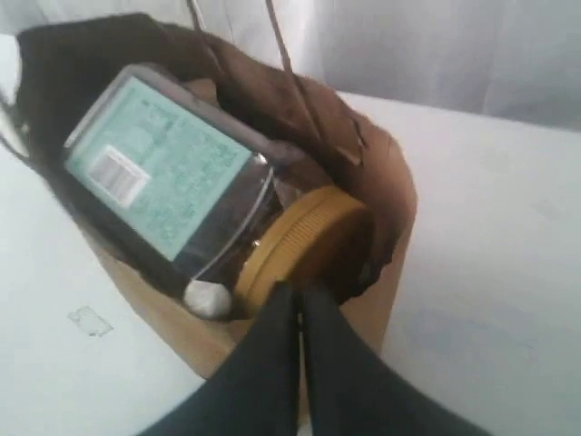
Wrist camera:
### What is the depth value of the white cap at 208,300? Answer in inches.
7.7 in

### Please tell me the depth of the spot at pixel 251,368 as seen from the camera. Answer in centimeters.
7.6 cm

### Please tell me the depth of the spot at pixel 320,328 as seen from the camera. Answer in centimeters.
9.2 cm

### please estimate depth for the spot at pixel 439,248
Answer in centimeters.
48.2 cm

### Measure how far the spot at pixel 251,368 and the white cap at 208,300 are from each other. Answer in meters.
0.122 m

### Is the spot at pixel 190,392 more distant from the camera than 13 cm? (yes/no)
no

